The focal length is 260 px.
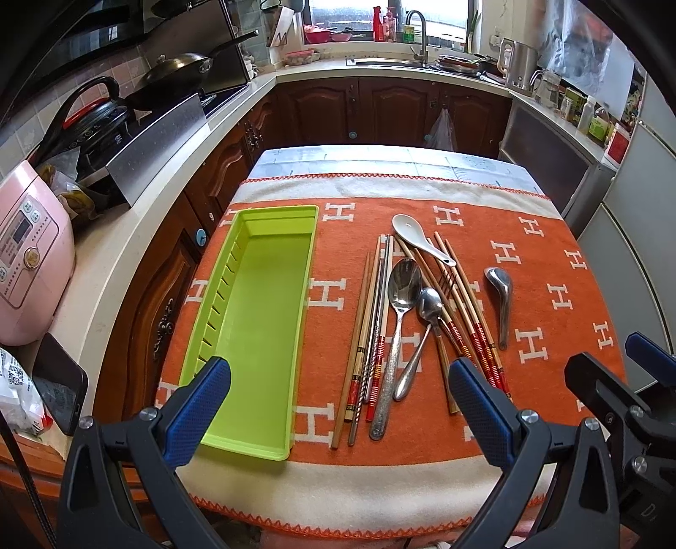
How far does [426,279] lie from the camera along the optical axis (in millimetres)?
306

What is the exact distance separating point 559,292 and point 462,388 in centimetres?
34.4

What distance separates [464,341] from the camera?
0.261 m

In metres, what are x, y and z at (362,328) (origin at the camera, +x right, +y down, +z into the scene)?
(0.028, 0.045, 0.277)

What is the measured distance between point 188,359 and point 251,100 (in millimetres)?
760

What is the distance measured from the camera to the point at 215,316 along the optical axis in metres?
0.278

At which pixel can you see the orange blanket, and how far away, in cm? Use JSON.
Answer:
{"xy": [549, 261], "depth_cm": 31.7}

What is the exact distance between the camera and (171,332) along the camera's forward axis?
14.73 inches

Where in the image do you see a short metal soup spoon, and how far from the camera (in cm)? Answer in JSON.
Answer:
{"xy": [504, 304], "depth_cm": 26.4}

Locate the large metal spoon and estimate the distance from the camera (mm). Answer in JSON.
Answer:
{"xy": [399, 321], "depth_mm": 280}

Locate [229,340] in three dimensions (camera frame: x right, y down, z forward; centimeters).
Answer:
(-12.4, 6.2, 28.0)

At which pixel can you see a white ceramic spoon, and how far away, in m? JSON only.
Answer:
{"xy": [419, 237], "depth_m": 0.342}

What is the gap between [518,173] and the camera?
47.2 cm

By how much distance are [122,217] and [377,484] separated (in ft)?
1.595

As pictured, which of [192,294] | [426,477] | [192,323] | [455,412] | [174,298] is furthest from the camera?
[174,298]

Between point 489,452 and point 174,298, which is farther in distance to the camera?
point 174,298

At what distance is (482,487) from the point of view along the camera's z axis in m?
0.168

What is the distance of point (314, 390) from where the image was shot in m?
0.246

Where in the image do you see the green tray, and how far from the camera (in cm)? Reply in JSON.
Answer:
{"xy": [258, 321], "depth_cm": 29.2}

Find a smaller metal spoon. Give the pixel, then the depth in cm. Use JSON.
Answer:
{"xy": [429, 305], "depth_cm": 28.0}

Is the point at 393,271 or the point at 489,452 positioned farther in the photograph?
the point at 393,271

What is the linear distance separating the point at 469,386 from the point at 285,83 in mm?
1204

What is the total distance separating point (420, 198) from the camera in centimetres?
40.2
